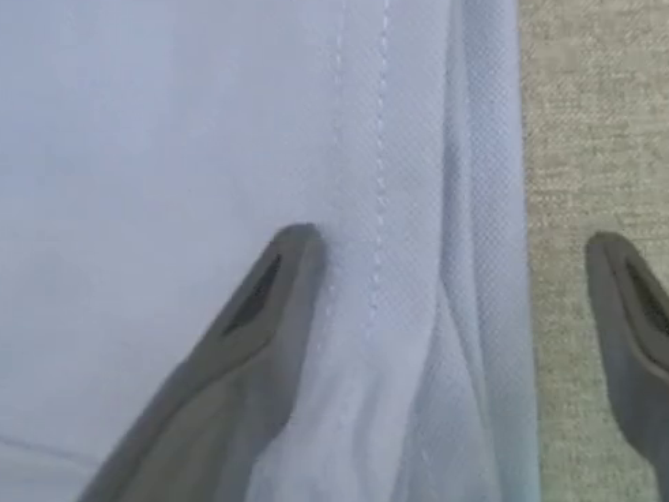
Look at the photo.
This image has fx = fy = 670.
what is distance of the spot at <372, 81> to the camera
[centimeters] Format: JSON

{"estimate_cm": 11}

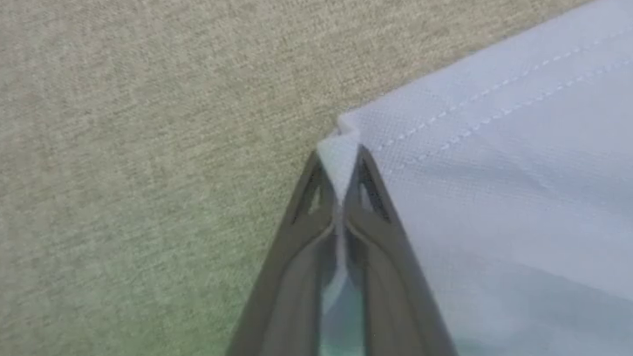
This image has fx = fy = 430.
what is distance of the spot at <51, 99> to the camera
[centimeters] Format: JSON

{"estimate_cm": 11}

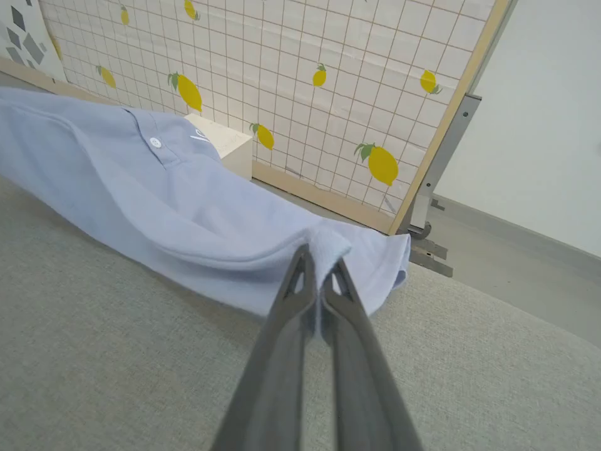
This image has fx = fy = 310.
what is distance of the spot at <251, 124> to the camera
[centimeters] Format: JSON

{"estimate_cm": 86}

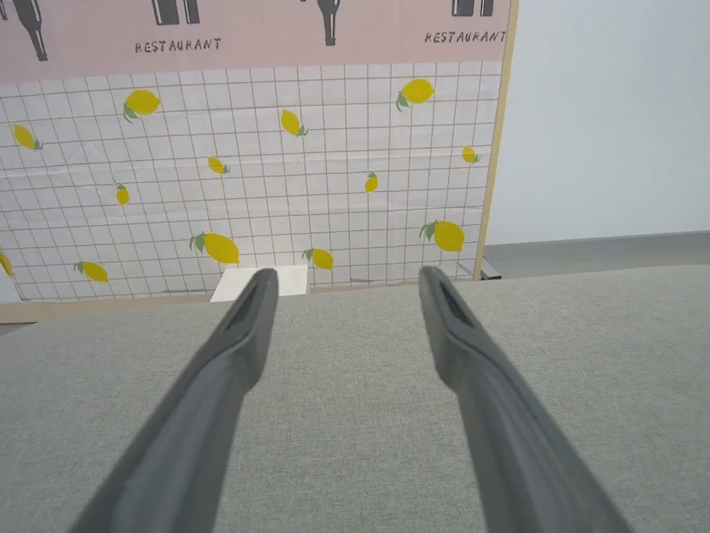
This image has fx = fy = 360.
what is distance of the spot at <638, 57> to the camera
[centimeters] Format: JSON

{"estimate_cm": 96}

